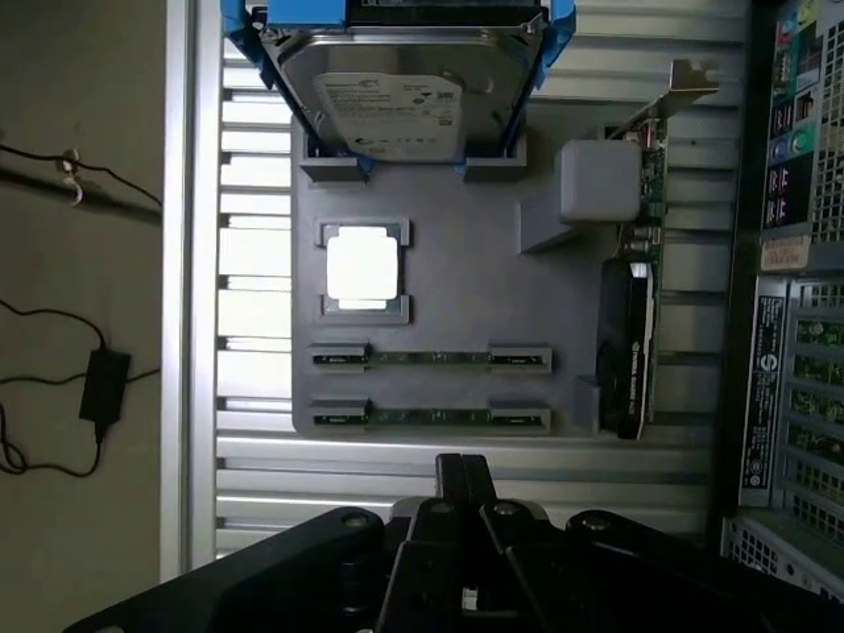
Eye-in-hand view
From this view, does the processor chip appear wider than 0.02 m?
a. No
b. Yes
b.
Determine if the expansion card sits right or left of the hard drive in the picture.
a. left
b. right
b.
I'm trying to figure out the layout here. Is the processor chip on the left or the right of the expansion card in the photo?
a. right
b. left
b.
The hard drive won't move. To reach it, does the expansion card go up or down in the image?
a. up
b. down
a.
